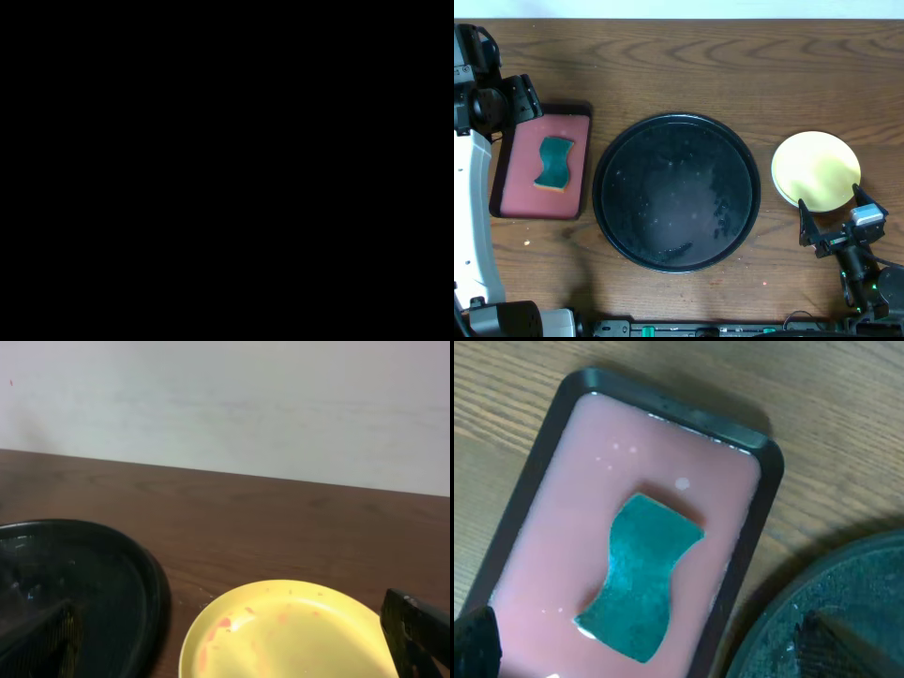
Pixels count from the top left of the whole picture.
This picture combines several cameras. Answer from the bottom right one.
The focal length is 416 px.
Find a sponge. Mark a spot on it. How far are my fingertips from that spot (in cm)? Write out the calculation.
Where the fingertips would meet: pixel (645, 630), depth ~ 9.5 cm
Sponge: pixel (644, 576), depth ~ 31.8 cm
Ahead = object depth - fingertip depth = 31.8 - 9.5 = 22.3 cm
Right of the fingertips ~ -0.3 cm
Down from the fingertips ~ 3.8 cm
Straight-line distance = sqrt(ahead**2 + right**2 + down**2) = sqrt(22.3**2 + (-0.3)**2 + 3.8**2) = 22.6 cm
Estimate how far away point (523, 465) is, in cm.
35.5
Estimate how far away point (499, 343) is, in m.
0.366
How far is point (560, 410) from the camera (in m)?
0.354
